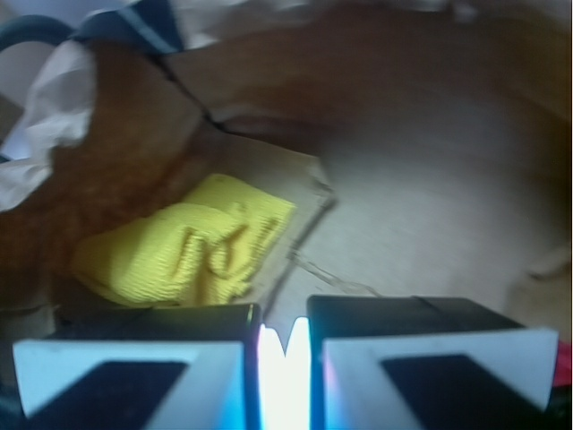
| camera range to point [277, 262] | 6.4 inches. |
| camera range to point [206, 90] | 6.5 inches. |
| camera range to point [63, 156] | 5.6 inches. |
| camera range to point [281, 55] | 5.4 inches. |
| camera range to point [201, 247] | 6.2 inches. |
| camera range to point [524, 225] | 5.1 inches. |
